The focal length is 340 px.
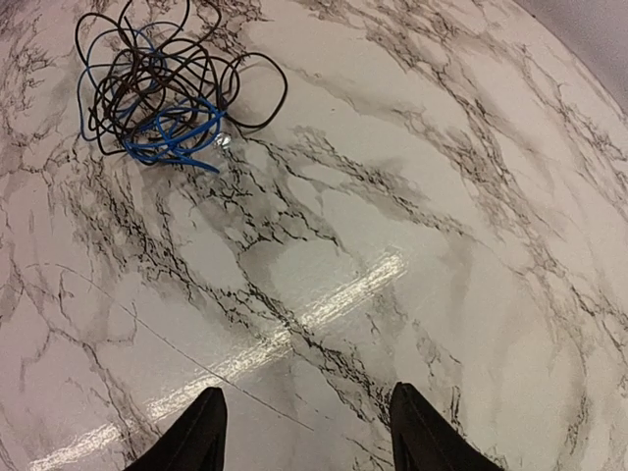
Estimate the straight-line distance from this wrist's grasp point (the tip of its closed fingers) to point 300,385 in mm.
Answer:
72

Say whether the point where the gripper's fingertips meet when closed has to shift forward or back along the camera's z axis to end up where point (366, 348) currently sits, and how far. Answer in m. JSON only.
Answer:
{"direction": "forward", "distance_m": 0.073}

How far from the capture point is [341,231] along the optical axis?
7.34 inches

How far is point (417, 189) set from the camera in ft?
0.638

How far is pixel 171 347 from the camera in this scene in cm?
16.6

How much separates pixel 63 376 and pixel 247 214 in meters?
0.155

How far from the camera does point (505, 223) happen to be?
0.617ft

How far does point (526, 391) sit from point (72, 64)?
43.8cm

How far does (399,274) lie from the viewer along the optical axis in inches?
7.04

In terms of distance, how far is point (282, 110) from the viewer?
0.696 feet

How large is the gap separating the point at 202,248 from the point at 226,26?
0.191 m

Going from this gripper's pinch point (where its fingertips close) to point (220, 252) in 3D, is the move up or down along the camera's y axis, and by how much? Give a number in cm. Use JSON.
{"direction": "up", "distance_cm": 4.1}

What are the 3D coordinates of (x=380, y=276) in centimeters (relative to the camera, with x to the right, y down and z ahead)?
(4.0, 2.3, 17.8)

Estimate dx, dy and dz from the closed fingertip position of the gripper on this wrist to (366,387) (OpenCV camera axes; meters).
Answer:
(0.030, 0.027, 0.067)

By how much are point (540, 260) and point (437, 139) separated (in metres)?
0.104

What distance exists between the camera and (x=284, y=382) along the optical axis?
6.35 inches

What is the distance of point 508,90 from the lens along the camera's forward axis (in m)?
0.224

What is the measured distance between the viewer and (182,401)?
15.7 cm

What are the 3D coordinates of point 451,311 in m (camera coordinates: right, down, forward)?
(0.080, 0.043, 0.172)

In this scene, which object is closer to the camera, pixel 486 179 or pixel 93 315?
pixel 93 315

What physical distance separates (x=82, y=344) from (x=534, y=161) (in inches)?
12.72

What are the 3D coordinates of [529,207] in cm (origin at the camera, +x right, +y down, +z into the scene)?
(14.9, -1.7, 19.2)

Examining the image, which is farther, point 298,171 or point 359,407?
point 298,171

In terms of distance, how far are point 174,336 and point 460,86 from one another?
257 mm

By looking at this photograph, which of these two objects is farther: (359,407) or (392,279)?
(392,279)
